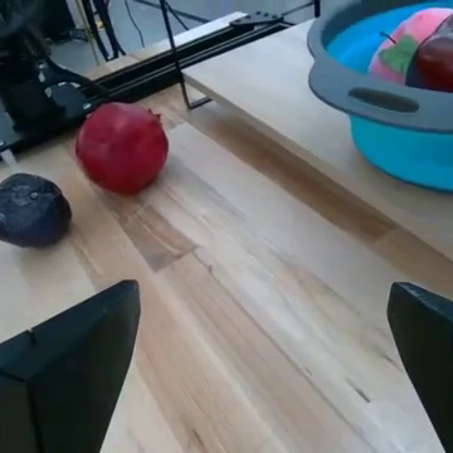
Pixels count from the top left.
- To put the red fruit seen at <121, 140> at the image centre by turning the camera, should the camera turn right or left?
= left
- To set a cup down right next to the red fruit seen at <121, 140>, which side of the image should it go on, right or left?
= left
